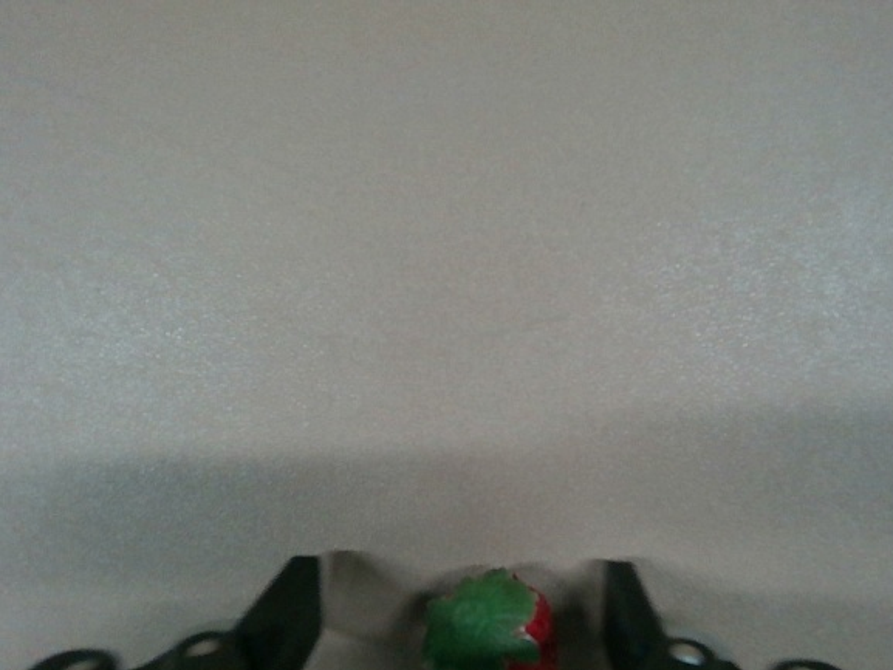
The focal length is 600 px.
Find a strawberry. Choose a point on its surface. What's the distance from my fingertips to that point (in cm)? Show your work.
Where the fingertips would meet: pixel (462, 604), depth: about 16.4 cm
Strawberry: pixel (489, 649), depth: about 12.3 cm
Forward = object depth - fingertip depth = 12.3 - 16.4 = -4.1 cm
Right of the fingertips: about 0.8 cm
Down from the fingertips: about -0.6 cm
Distance = sqrt(forward^2 + right^2 + down^2) = sqrt((-4.1)^2 + 0.8^2 + (-0.6)^2) = 4.2 cm
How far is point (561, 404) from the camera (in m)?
0.150
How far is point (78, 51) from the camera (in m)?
0.161
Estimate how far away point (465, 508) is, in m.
0.150
